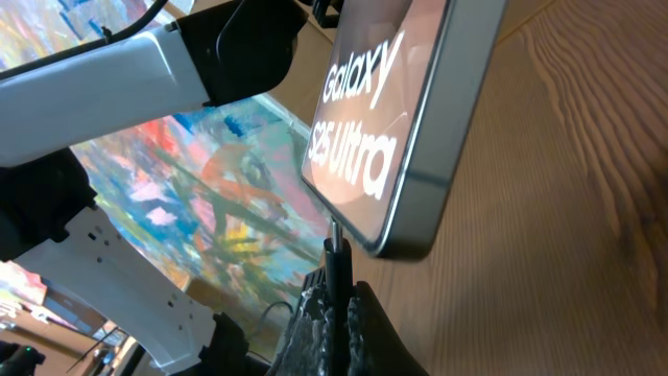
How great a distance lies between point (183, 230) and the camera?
4.340 feet

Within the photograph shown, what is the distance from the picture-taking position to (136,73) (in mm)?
215

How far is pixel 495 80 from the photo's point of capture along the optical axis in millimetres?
540

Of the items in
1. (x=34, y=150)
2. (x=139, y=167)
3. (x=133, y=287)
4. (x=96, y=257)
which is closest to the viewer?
(x=34, y=150)

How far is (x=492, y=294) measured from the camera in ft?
1.056

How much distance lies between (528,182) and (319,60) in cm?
49.4

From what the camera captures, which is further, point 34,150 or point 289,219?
point 289,219

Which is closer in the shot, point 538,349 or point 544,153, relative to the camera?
point 538,349

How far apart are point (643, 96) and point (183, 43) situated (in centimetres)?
40.3

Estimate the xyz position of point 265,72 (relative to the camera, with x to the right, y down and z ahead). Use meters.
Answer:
(-0.041, -0.072, 0.215)

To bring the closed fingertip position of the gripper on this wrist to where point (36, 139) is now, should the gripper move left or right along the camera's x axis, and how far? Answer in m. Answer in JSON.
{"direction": "left", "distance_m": 0.210}

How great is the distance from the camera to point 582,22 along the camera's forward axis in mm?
453

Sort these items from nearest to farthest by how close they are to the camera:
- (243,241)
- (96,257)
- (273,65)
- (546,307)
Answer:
1. (273,65)
2. (546,307)
3. (96,257)
4. (243,241)

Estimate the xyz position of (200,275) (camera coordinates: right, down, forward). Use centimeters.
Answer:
(-59.8, 40.9, 155.4)

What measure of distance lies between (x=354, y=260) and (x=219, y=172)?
2.101ft

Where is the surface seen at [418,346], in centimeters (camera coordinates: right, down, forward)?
(9.1, 16.8, 35.3)

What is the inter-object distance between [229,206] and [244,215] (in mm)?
62

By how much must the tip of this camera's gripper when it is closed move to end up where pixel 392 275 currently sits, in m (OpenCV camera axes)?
(0.084, 0.084, 0.359)

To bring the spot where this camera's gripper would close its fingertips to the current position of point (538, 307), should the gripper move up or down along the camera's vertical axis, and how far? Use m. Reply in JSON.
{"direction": "down", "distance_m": 0.067}

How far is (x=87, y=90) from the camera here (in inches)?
8.65

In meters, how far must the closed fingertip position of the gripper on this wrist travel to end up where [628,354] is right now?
0.242

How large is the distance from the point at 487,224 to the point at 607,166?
12.1 cm

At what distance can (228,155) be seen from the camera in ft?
3.227

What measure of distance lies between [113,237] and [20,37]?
2.797 ft

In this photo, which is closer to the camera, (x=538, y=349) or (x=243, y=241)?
(x=538, y=349)

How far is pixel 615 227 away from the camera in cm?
27.0

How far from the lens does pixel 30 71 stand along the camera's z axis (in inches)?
8.61
